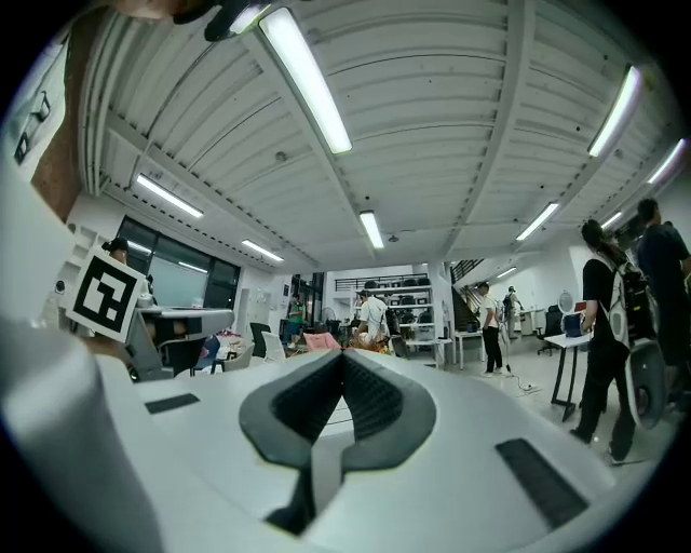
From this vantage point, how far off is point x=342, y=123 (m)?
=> Its depth is about 1.021 m.
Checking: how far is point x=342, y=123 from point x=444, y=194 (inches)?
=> Approximately 73.0 in.
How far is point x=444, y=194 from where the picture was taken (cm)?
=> Around 210.0 cm.
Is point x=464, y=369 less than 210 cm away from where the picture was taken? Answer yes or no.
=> No
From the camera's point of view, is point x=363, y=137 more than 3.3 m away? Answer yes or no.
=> No
